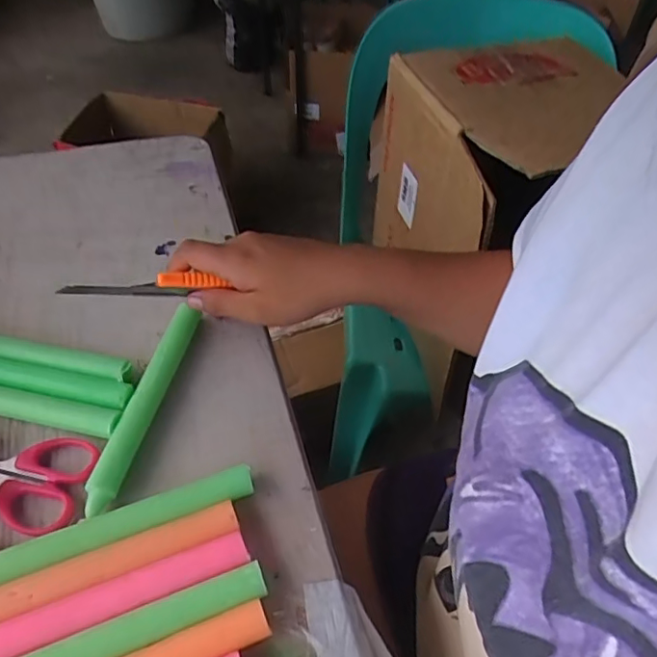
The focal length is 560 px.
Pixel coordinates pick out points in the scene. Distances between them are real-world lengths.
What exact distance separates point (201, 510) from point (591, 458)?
21.8 centimetres

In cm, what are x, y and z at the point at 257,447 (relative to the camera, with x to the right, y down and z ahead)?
(-4.7, 7.9, 37.5)

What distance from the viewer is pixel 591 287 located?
254 millimetres

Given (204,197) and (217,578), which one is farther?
(204,197)

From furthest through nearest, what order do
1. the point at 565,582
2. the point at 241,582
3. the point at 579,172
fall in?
the point at 241,582 > the point at 579,172 > the point at 565,582

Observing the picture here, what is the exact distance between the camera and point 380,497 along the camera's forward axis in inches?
21.31

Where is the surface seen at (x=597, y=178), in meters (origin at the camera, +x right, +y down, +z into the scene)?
(0.123, -0.069, 0.258)

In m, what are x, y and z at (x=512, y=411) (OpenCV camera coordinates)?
(0.092, 0.042, 0.282)

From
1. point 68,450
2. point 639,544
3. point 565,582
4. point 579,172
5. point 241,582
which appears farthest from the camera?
point 68,450

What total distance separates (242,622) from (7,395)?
0.219 metres

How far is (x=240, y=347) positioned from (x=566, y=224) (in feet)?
0.831

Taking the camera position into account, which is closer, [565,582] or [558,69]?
[565,582]

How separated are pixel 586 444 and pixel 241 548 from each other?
0.634ft

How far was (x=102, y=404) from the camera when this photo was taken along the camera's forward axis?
14.82 inches

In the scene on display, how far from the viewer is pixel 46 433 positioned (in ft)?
1.232

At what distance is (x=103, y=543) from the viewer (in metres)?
0.319

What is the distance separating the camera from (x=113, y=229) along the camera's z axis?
505mm

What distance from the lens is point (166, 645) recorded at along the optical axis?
288 mm

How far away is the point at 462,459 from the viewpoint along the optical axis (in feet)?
1.001

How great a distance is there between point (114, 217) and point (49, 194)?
0.070 metres

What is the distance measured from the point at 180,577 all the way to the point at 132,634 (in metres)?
0.035

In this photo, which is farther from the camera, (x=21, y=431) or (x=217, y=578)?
(x=21, y=431)

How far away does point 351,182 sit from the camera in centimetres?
101.1
